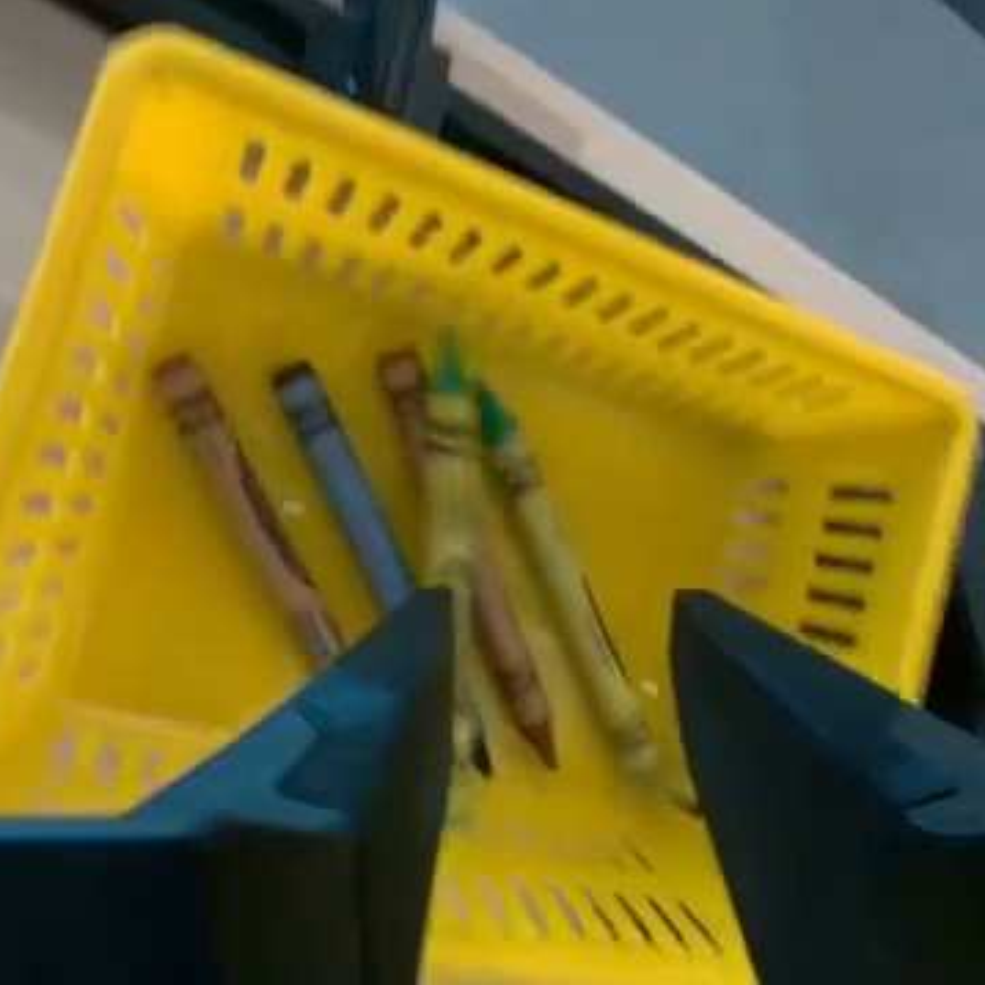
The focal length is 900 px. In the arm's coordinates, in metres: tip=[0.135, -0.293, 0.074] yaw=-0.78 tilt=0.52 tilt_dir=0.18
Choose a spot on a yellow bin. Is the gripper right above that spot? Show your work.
Yellow bin: at (273, 237)
Going straight down, the gripper lands at: (438, 599)
Error right in the picture ≈ -0.034 m
Error up in the picture ≈ 0.065 m
Picture right, in the arm's axes = (cos(yaw), sin(yaw)) = (cos(-0.78), sin(-0.78)) = (0.711, -0.703)
Picture up, in the arm's axes = (-sin(yaw), cos(yaw)) = (0.703, 0.711)
Move = error right * picture right + error up * picture up = -0.034 * (0.711, -0.703) + 0.065 * (0.703, 0.711) = (0.022, 0.070) m
Goal = tip + move = (0.135, -0.293) + (0.022, 0.070) = (0.157, -0.223) m
Length of the move = sqrt(0.022^2 + 0.070^2) = 0.073 m
Lined up (within 0.02 m)? 0.073 >= 0.02, so no
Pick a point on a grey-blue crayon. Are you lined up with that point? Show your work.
Grey-blue crayon: at (298, 389)
Going straight down, the gripper lands at: (438, 599)
Error right in the picture ≈ -0.029 m
Error up in the picture ≈ 0.040 m
Picture right, in the arm's axes = (cos(yaw), sin(yaw)) = (cos(-0.78), sin(-0.78)) = (0.711, -0.703)
Picture up, in the arm's axes = (-sin(yaw), cos(yaw)) = (0.703, 0.711)
Move = error right * picture right + error up * picture up = -0.029 * (0.711, -0.703) + 0.040 * (0.703, 0.711) = (0.008, 0.049) m
Goal = tip + move = (0.135, -0.293) + (0.008, 0.049) = (0.143, -0.244) m
Length of the move = sqrt(0.008^2 + 0.049^2) = 0.050 m
Lined up (within 0.02 m)? 0.050 >= 0.02, so no
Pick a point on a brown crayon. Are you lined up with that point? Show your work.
Brown crayon: at (182, 383)
Going straight down, the gripper lands at: (438, 599)
Error right in the picture ≈ -0.049 m
Error up in the picture ≈ 0.040 m
Picture right, in the arm's axes = (cos(yaw), sin(yaw)) = (cos(-0.78), sin(-0.78)) = (0.711, -0.703)
Picture up, in the arm's axes = (-sin(yaw), cos(yaw)) = (0.703, 0.711)
Move = error right * picture right + error up * picture up = -0.049 * (0.711, -0.703) + 0.040 * (0.703, 0.711) = (-0.007, 0.063) m
Goal = tip + move = (0.135, -0.293) + (-0.007, 0.063) = (0.128, -0.230) m
Length of the move = sqrt((-0.007)^2 + 0.063^2) = 0.063 m
Lined up (within 0.02 m)? 0.063 >= 0.02, so no
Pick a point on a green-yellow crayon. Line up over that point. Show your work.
Green-yellow crayon: at (499, 433)
Going straight down, the gripper lands at: (438, 599)
Error right in the picture ≈ 0.011 m
Error up in the picture ≈ 0.033 m
Picture right, in the arm's axes = (cos(yaw), sin(yaw)) = (cos(-0.78), sin(-0.78)) = (0.711, -0.703)
Picture up, in the arm's axes = (-sin(yaw), cos(yaw)) = (0.703, 0.711)
Move = error right * picture right + error up * picture up = 0.011 * (0.711, -0.703) + 0.033 * (0.703, 0.711) = (0.031, 0.016) m
Goal = tip + move = (0.135, -0.293) + (0.031, 0.016) = (0.166, -0.277) m
Length of the move = sqrt(0.031^2 + 0.016^2) = 0.035 m
Lined up before moving (within 0.02 m)? 0.035 >= 0.02, so no
